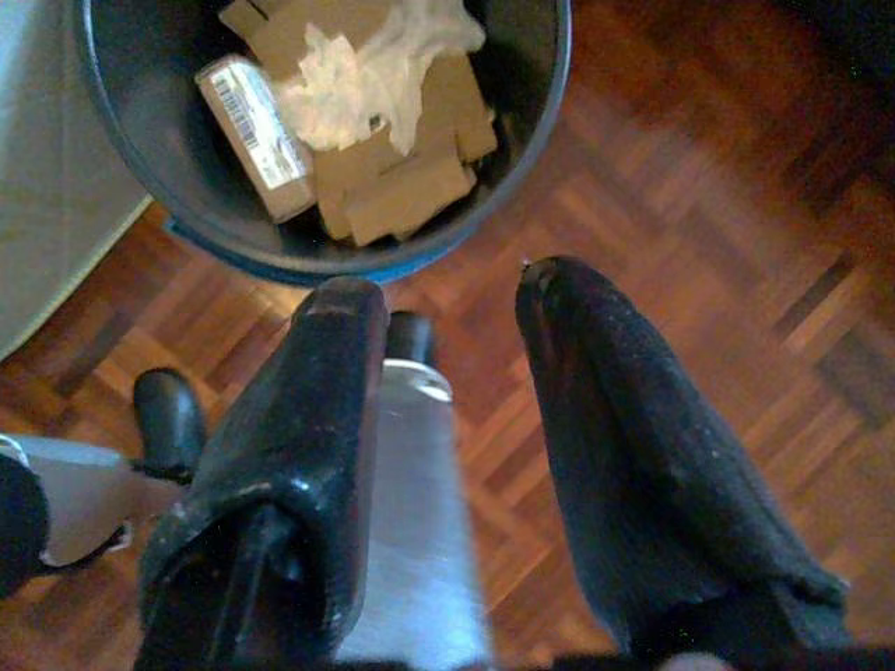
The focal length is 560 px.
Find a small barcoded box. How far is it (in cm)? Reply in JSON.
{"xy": [255, 125], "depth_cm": 46.2}
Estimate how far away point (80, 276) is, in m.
0.632
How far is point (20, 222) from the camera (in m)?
0.500
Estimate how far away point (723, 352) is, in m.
0.679
